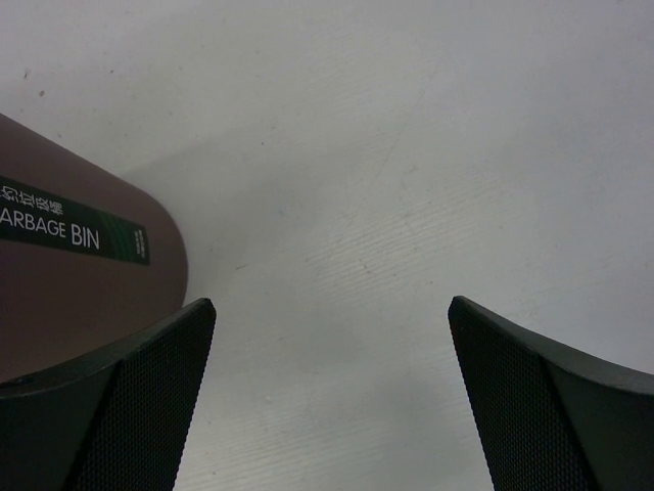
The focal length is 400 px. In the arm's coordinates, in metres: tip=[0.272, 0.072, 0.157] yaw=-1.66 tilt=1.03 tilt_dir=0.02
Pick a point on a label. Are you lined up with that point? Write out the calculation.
Label: pixel (37, 217)
Going straight down, the gripper lands at: (369, 305)
Gap right in the picture: about -0.130 m
Gap up in the picture: about 0.036 m
Picture right, in the arm's axes = (cos(yaw), sin(yaw)) = (cos(-1.66), sin(-1.66)) = (-0.089, -0.996)
Picture up, in the arm's axes = (-sin(yaw), cos(yaw)) = (0.996, -0.089)
Move = gap right * picture right + gap up * picture up = -0.130 * (-0.089, -0.996) + 0.036 * (0.996, -0.089) = (0.047, 0.126) m
Target = tip + move = (0.272, 0.072) + (0.047, 0.126) = (0.319, 0.198) m
Length of the move = sqrt(0.047^2 + 0.126^2) = 0.134 m
Lined up (within 0.02 m)? 0.134 >= 0.02, so no
